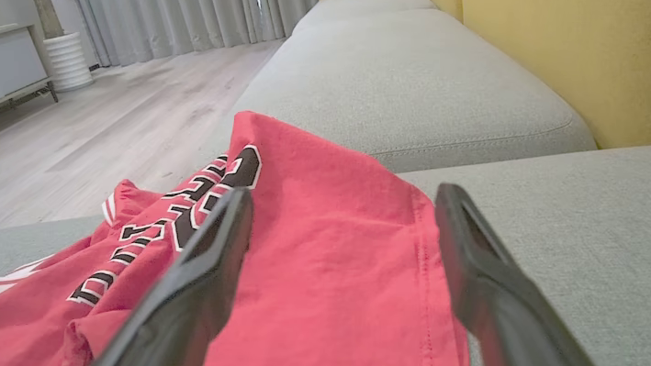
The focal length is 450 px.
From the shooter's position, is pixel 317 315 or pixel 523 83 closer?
pixel 317 315

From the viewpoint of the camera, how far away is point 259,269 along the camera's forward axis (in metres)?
0.297

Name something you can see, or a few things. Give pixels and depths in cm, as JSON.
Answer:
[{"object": "garment", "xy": [319, 256], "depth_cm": 29.2}]

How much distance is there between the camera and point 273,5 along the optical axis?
11.386 feet

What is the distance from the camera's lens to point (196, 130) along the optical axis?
6.066 ft

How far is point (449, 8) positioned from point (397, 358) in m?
1.549

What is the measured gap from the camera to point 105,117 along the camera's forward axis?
230.1 cm

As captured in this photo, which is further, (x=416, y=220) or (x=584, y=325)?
(x=416, y=220)

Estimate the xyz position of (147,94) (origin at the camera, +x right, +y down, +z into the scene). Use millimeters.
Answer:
(-1022, -512, 2602)

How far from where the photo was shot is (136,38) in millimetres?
3657

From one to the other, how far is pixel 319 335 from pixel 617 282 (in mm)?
170

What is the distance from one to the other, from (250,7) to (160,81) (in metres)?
1.054

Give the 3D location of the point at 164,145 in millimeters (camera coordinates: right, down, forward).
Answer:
(-618, -146, 1753)

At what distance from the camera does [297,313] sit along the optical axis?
10.23 inches

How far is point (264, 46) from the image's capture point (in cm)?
336.6

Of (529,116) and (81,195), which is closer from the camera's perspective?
(529,116)

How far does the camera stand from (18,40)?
255.6 cm

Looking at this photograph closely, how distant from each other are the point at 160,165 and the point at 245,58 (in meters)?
1.699
